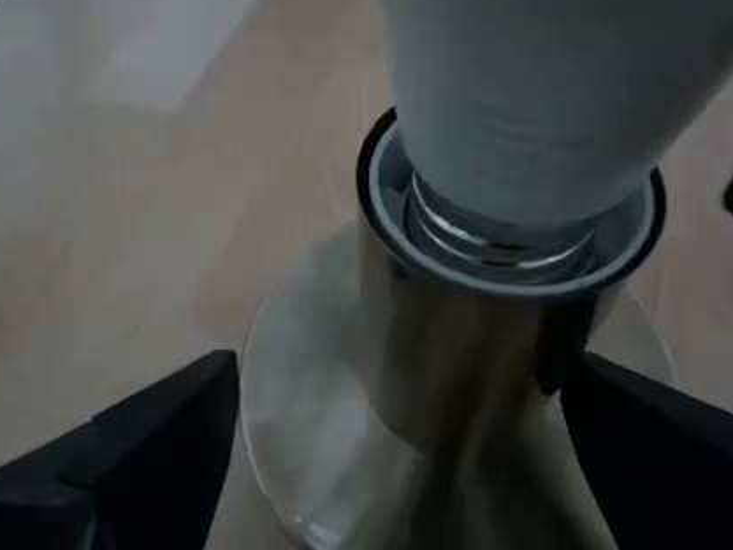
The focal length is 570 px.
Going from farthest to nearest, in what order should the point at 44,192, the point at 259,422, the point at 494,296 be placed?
1. the point at 44,192
2. the point at 259,422
3. the point at 494,296

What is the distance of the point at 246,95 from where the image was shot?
0.206 meters

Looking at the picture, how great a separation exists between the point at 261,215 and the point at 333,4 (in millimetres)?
113

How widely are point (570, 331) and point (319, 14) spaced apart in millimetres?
193

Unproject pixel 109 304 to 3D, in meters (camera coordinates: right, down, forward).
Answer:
(-0.072, 0.008, 0.158)

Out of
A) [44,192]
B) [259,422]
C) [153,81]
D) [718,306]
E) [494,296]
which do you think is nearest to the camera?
[494,296]

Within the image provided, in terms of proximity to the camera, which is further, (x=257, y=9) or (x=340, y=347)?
(x=257, y=9)

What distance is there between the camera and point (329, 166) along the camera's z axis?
18.6 centimetres

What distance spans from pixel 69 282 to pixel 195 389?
0.098 metres

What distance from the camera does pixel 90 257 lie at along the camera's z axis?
167 mm

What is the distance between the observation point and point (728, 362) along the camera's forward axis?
146mm

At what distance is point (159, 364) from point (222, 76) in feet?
0.381

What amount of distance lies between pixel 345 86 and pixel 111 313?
11.2 centimetres

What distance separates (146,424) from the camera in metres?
0.074

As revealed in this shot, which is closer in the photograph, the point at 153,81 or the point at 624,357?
the point at 624,357

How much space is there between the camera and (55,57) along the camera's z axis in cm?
22.2

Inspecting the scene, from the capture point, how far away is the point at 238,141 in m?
0.193

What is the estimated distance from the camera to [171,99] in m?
0.206

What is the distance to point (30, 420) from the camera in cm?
14.0

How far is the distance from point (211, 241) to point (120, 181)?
0.138 ft

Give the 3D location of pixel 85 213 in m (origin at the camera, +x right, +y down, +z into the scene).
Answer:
(-0.088, -0.019, 0.177)

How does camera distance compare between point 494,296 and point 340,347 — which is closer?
point 494,296

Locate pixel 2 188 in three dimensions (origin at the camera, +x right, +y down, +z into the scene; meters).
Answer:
(-0.119, -0.028, 0.183)
